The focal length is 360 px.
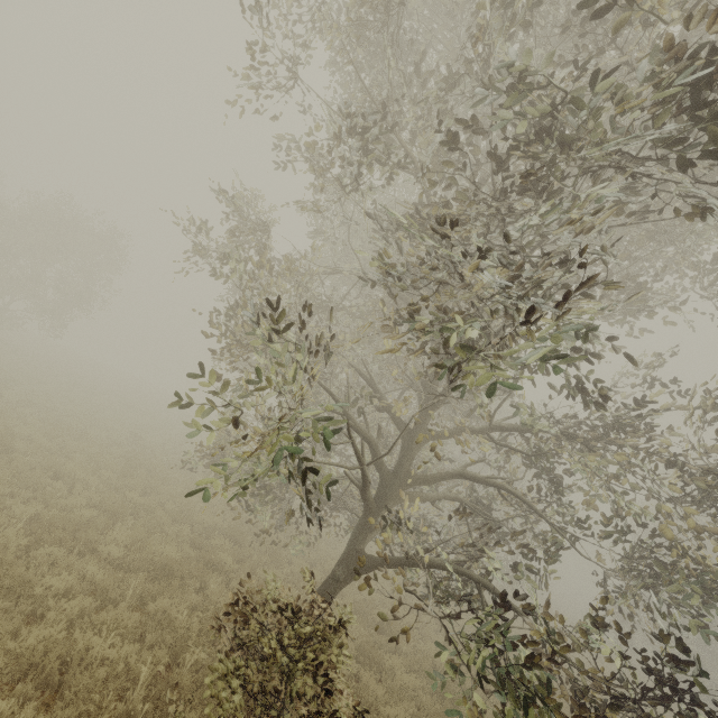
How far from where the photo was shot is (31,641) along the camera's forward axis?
4.58 metres

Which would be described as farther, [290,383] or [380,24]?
[380,24]

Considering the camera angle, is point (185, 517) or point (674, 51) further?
point (185, 517)

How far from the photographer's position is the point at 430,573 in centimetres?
683

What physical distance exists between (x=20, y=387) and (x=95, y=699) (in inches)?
691

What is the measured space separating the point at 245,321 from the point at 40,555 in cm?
552

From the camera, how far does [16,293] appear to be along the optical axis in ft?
73.2

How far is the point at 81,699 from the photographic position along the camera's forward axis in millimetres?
4598

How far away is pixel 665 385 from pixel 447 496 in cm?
516

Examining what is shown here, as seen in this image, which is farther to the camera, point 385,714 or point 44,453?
point 44,453

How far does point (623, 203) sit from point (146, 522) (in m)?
12.7

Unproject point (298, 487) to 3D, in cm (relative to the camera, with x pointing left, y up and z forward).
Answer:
(69, -147, 411)

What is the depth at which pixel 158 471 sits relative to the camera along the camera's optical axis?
14219mm

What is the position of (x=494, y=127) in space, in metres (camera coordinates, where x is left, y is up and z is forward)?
(-1.27, 2.17, 3.37)

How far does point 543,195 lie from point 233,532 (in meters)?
12.5

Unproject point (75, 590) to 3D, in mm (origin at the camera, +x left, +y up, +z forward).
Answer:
(5113, -4182, 6480)

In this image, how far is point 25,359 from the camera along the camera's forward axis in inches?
944

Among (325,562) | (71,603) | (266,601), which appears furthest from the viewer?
(325,562)

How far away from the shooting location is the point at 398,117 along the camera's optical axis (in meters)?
7.59

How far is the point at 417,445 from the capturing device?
27.0 feet

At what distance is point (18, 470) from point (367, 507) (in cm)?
926

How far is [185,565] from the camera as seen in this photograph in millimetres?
8234

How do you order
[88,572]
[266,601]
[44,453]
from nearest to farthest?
[266,601] → [88,572] → [44,453]
